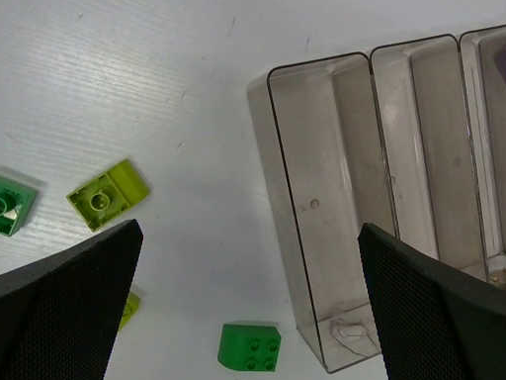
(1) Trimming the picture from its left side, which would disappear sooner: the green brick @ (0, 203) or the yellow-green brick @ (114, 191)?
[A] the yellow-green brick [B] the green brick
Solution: B
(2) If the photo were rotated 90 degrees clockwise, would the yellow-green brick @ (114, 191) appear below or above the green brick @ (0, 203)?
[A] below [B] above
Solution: A
